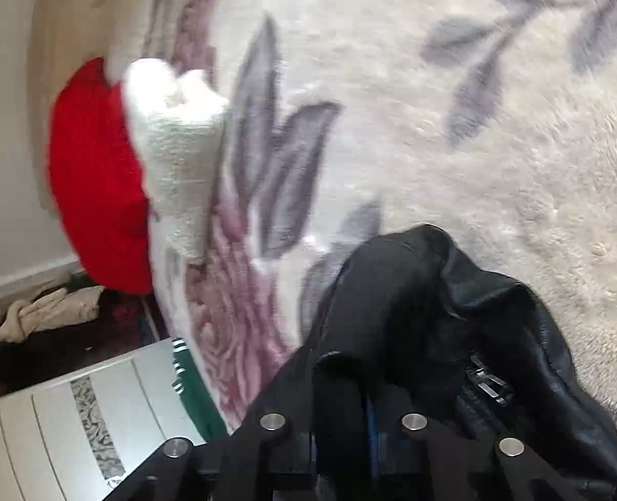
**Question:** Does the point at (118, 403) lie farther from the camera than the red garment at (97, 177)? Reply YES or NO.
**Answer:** YES.

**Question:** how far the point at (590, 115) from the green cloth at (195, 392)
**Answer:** approx 97.9 cm

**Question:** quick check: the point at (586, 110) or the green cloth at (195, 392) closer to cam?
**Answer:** It's the point at (586, 110).

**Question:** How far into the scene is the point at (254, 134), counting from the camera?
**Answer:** About 33.4 cm.

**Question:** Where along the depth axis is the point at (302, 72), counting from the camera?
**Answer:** Roughly 25.7 cm.

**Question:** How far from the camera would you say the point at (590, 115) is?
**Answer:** I'd say 10.0 cm.

